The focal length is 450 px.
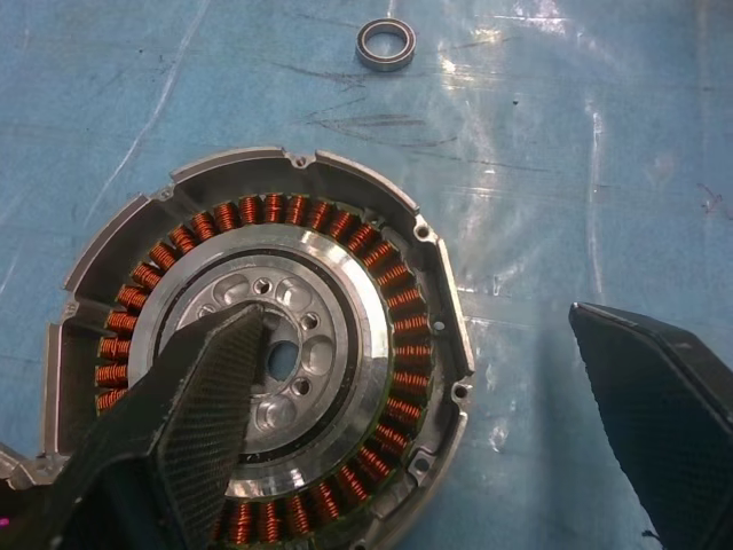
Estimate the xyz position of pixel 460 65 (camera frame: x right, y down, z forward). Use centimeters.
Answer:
(3.1, -7.3, 15.3)

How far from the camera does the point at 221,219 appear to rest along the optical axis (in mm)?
112

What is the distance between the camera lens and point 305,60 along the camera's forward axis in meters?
0.159

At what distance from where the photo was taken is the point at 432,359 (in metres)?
0.102

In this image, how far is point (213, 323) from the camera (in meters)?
0.083

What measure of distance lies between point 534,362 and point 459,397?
0.026m

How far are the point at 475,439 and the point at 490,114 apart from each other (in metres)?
0.101

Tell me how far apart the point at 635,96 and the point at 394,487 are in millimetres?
140

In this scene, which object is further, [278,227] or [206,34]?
[206,34]

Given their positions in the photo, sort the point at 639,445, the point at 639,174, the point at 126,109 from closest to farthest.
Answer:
the point at 639,445, the point at 639,174, the point at 126,109

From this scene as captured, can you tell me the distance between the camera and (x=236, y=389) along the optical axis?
0.292 ft

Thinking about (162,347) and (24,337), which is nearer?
(162,347)

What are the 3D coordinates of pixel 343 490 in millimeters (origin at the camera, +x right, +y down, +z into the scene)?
(-6, 45, 94)

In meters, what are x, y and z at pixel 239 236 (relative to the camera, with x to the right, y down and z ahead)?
(-0.033, -0.011, 0.112)

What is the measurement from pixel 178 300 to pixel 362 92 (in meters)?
0.093

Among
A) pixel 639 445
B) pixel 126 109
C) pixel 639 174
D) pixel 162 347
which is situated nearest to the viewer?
pixel 639 445

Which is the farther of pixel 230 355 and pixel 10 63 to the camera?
pixel 10 63

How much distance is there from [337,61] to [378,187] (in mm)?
71

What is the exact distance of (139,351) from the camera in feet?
0.347

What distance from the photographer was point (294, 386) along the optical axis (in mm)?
103

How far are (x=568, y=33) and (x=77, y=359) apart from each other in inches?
7.08

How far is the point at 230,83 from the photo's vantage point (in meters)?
0.159

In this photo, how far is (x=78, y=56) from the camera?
170mm
